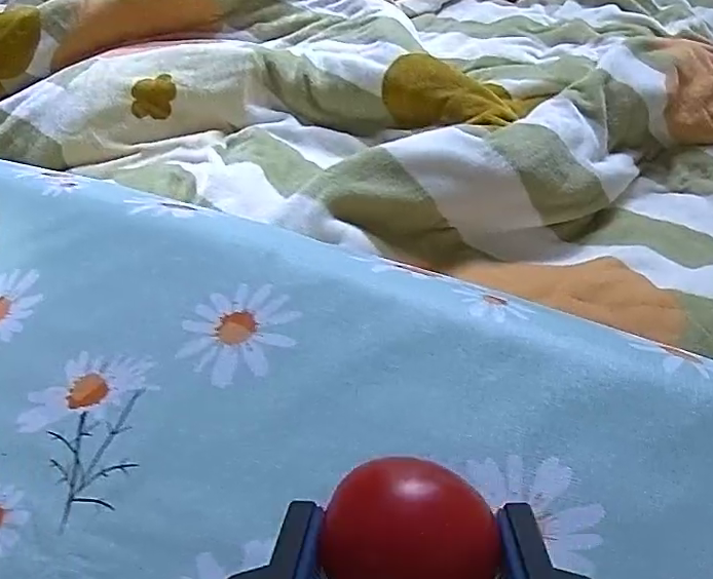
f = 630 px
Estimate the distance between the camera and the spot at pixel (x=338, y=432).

23.6 centimeters

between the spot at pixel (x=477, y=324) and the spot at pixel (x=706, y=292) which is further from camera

the spot at pixel (x=706, y=292)

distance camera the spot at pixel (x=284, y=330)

27.4 centimeters

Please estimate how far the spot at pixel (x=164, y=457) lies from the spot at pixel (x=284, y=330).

7.5 centimeters

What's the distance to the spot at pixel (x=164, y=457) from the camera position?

23.9 centimeters

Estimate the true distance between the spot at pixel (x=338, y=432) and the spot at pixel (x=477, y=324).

7.5 centimeters

